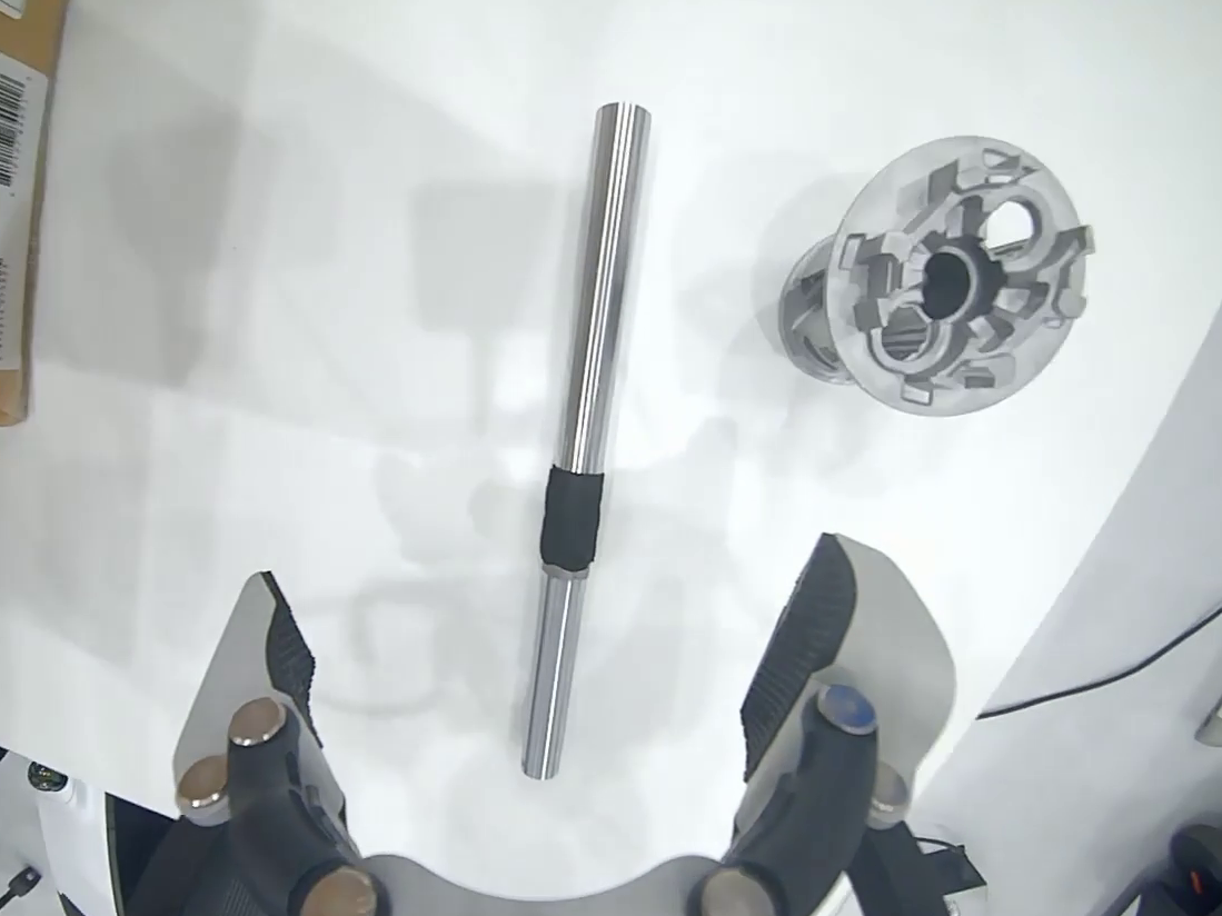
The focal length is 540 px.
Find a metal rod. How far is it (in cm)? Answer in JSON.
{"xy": [590, 379], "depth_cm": 17.3}
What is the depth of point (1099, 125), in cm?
14.8
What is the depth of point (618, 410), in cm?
18.5
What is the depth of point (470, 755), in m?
0.226
